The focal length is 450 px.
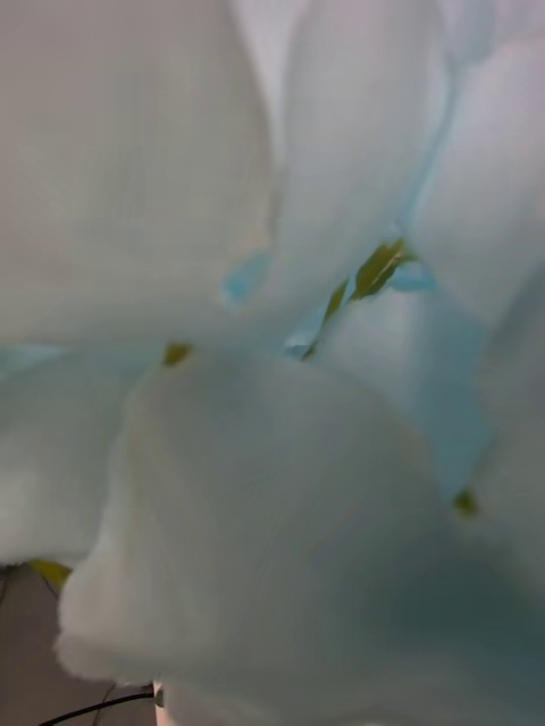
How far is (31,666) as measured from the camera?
1.661 m

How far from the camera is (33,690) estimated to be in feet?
5.163

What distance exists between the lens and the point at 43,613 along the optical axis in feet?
6.077
